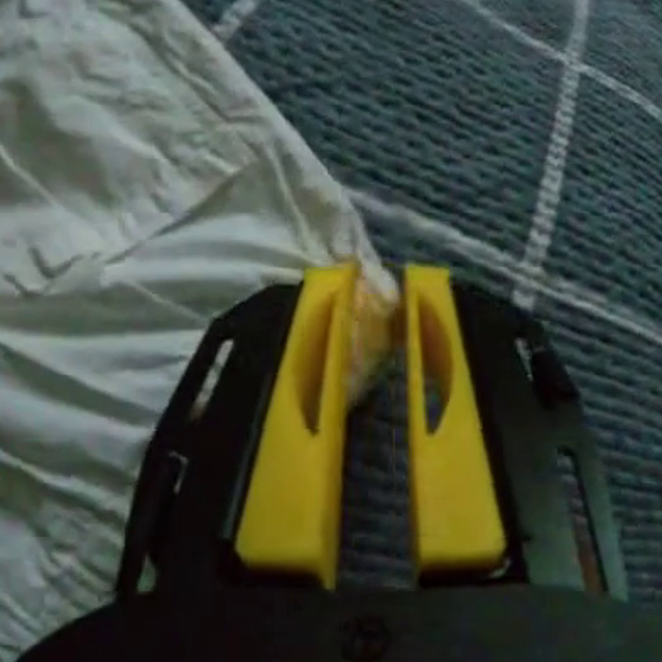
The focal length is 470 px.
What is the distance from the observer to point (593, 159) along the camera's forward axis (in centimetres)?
28.1

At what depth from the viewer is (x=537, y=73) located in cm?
28.8

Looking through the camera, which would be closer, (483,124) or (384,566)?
(384,566)

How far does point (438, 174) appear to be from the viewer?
0.260m

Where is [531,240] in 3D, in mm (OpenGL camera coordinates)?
(119, 53, -262)

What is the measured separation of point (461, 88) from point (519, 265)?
0.406 feet

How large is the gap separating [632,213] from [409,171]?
166 millimetres

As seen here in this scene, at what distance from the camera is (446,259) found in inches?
9.83

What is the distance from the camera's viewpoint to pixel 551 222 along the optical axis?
266 millimetres

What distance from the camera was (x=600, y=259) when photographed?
266 mm

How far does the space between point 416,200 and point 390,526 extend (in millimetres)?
173

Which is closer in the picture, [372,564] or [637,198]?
[372,564]

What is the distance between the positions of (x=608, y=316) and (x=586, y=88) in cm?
18.1

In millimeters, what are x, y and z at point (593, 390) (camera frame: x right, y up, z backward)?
(152, -38, -249)

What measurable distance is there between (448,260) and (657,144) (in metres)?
0.225

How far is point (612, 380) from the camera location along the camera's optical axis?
25.2cm

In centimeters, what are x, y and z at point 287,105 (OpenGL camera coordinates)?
(-2.7, 12.6, -24.9)

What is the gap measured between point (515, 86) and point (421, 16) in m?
0.084

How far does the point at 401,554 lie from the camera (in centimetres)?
21.8

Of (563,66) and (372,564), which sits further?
(563,66)

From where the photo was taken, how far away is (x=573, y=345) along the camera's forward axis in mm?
253
